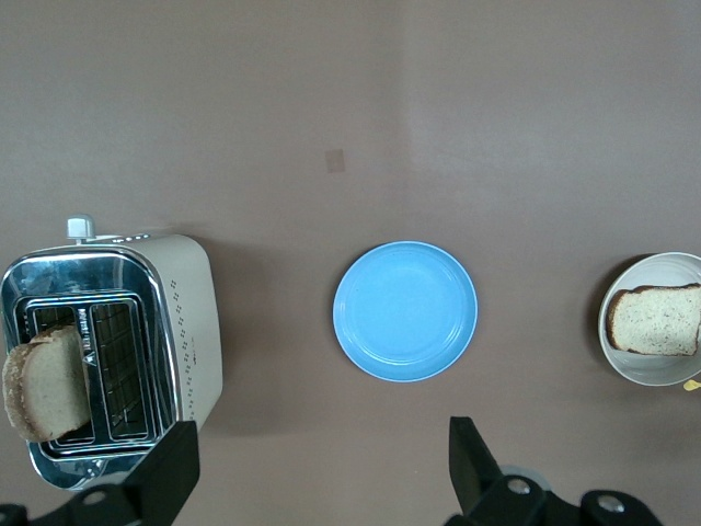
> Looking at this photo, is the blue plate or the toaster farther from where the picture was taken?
The blue plate.
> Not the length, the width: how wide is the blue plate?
19.8 cm.
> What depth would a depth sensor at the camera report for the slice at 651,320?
60.5 cm.
